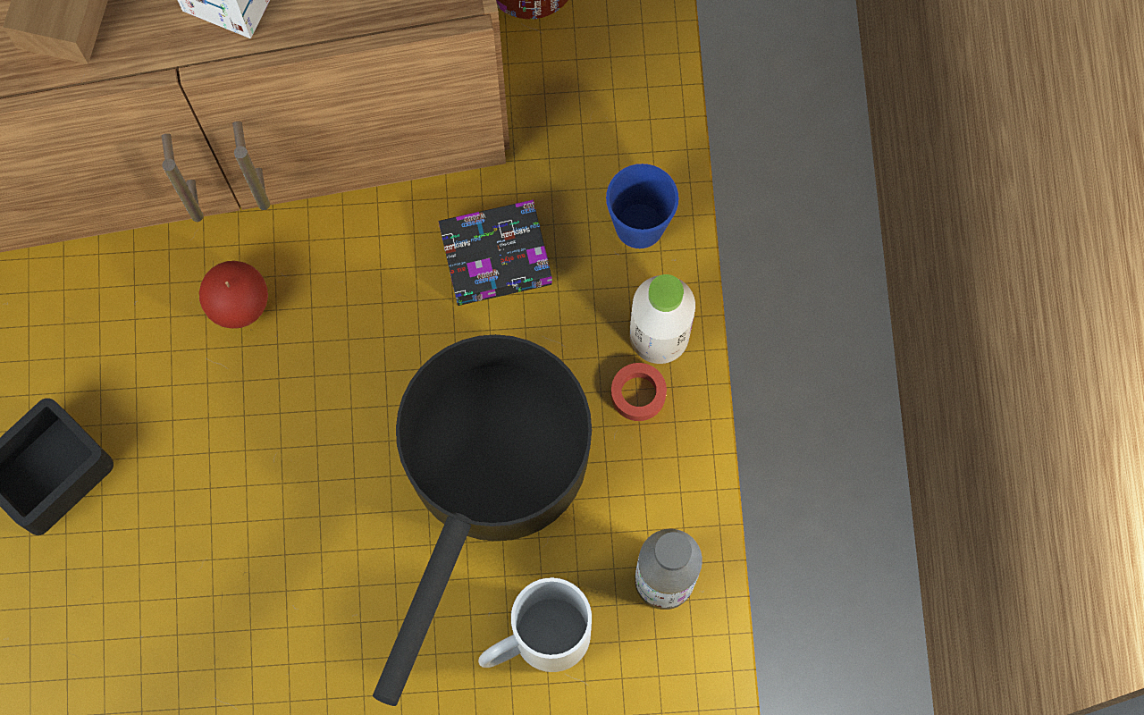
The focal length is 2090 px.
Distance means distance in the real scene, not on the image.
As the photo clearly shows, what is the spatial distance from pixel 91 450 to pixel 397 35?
0.482m

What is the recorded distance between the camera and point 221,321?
189.1cm

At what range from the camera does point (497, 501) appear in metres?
1.885

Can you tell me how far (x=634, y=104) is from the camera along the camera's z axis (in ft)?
6.508

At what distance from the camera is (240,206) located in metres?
1.944

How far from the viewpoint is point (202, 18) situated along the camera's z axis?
1.658 m

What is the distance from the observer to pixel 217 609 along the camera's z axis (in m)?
1.866

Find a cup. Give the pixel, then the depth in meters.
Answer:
[642,204], 1.955 meters

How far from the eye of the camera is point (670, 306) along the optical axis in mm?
1783

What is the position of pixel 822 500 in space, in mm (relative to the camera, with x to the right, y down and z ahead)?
(318, 181, 2649)

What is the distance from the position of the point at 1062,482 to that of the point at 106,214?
0.895 metres

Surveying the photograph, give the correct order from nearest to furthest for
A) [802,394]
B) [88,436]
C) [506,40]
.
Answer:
[88,436], [506,40], [802,394]

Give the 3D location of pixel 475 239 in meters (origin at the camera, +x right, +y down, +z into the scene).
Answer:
(-0.088, -0.109, 1.919)

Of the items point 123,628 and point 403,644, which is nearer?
point 403,644

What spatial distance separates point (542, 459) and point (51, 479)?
1.462 feet

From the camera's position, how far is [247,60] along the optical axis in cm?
165.3

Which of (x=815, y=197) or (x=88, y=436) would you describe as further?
(x=815, y=197)

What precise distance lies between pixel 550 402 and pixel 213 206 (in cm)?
36.2
